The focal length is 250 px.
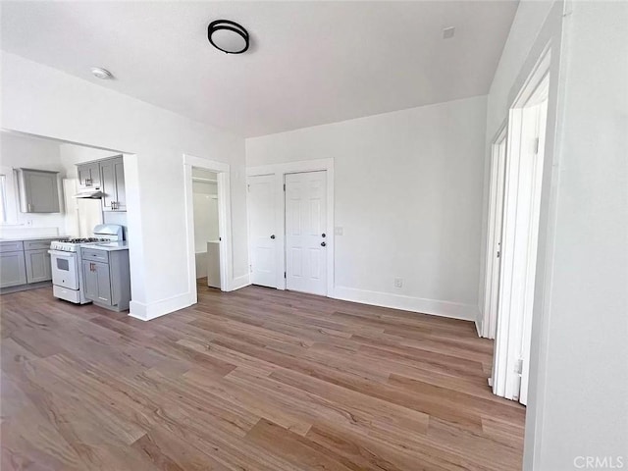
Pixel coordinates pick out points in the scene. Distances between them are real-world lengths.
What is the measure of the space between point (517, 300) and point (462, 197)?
171 centimetres

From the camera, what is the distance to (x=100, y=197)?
13.8 feet

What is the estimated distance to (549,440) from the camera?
0.93 metres

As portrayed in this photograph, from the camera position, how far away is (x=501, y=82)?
7.09ft

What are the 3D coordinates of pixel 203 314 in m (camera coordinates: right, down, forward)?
(-1.51, 1.08, 3.44)

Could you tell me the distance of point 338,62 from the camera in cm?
228

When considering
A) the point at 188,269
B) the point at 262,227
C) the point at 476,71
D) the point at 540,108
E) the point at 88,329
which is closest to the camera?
the point at 540,108

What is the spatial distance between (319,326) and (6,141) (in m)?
6.58

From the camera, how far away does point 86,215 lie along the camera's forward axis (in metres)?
5.06

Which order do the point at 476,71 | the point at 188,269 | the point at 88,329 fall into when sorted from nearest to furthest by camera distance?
the point at 476,71, the point at 88,329, the point at 188,269

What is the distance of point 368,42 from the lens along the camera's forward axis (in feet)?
6.61

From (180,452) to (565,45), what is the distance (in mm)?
2601

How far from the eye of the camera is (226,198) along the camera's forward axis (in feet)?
14.3

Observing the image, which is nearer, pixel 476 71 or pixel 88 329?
pixel 476 71

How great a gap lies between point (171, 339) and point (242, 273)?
2.03 meters

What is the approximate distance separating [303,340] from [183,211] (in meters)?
2.50

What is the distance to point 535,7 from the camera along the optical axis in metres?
1.31

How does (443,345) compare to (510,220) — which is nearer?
(510,220)

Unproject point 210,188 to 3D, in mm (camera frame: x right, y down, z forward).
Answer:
(-2551, -1148, 6191)

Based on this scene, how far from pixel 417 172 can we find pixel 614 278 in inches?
108

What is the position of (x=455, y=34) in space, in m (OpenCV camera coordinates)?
(1.09, -1.54, 1.92)

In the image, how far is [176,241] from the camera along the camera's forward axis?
3.58 metres
